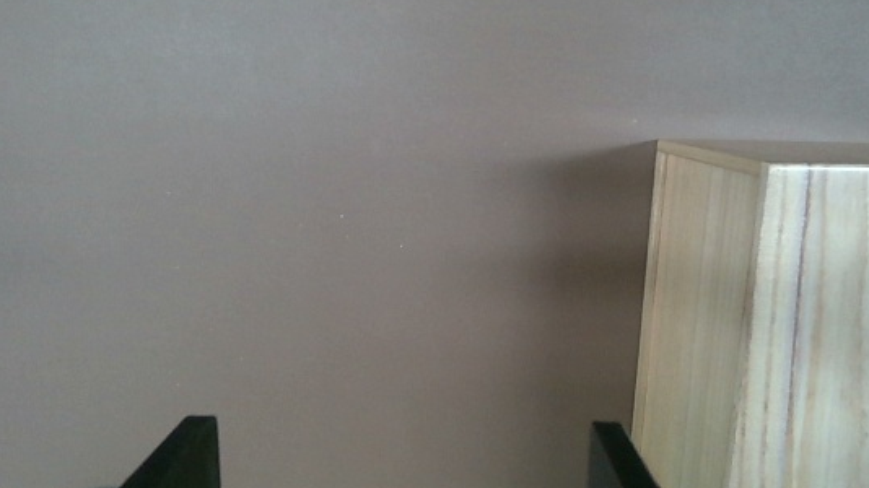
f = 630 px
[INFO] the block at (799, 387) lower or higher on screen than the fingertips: Higher
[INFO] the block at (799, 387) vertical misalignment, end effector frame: Down by 8 cm
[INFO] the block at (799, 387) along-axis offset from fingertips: 27 cm
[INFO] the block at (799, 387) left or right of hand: Right
